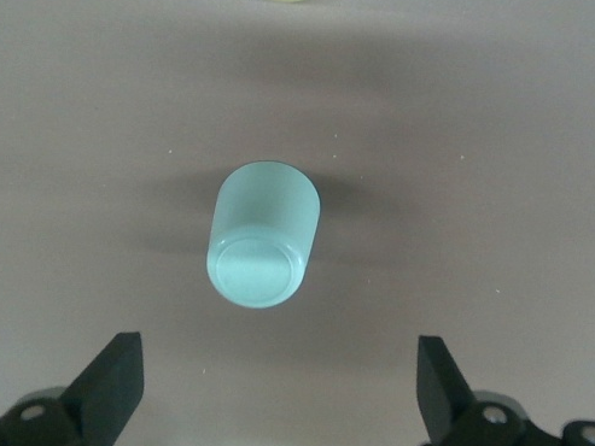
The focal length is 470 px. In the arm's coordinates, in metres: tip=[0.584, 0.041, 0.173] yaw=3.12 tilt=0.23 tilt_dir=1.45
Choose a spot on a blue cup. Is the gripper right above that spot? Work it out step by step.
Blue cup: pixel (268, 204)
Spot straight below the gripper: (302, 180)
Error right in the picture ≈ -0.020 m
Error up in the picture ≈ 0.000 m
Picture right, in the arm's axes = (cos(yaw), sin(yaw)) = (cos(3.12), sin(3.12)) = (-1.000, 0.022)
Picture up, in the arm's axes = (-sin(yaw), cos(yaw)) = (-0.022, -1.000)
Move = error right · picture right + error up · picture up = -0.020 · (-1.000, 0.022) + 0.000 · (-0.022, -1.000) = (0.020, 0.000) m
Goal = tip + move = (0.584, 0.041) + (0.020, 0.000) = (0.604, 0.041) m
Distance to move = √(0.020² + 0.000²) = 0.02000 m
Lined up (within 0.02 m)? 0.02000 ≥ 0.02, so no
